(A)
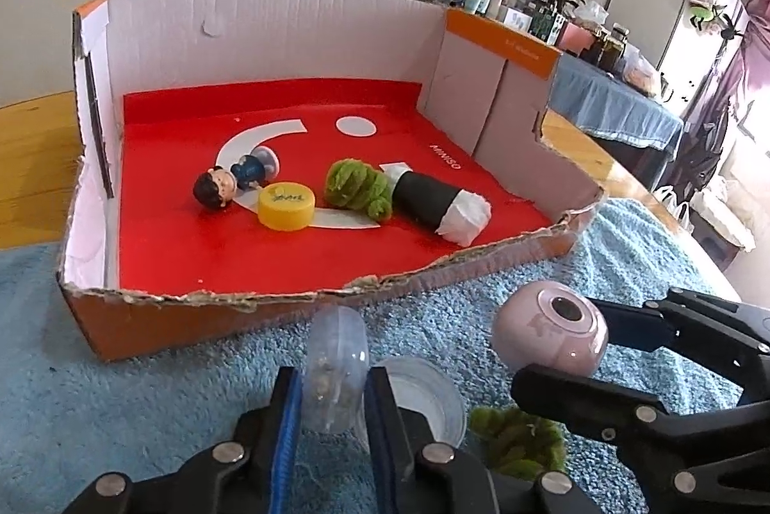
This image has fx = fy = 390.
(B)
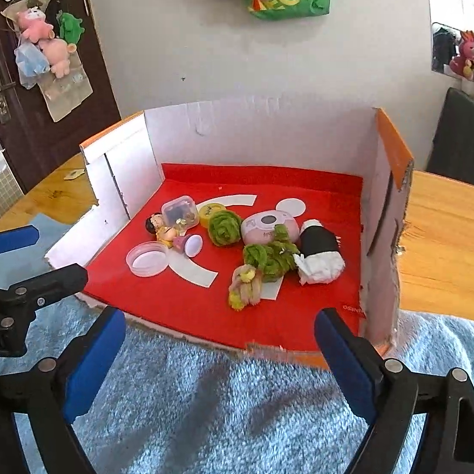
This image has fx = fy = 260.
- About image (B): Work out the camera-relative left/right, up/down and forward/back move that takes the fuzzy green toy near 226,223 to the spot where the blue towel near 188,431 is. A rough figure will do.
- 3 centimetres to the left, then 13 centimetres down, then 10 centimetres back
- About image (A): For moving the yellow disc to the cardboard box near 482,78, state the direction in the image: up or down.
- up
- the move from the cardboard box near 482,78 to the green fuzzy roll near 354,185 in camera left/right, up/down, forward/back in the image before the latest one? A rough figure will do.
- 11 centimetres to the left, then 11 centimetres down, then 6 centimetres back
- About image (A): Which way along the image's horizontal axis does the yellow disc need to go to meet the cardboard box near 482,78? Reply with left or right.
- right
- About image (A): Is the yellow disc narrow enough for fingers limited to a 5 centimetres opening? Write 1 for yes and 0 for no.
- 1
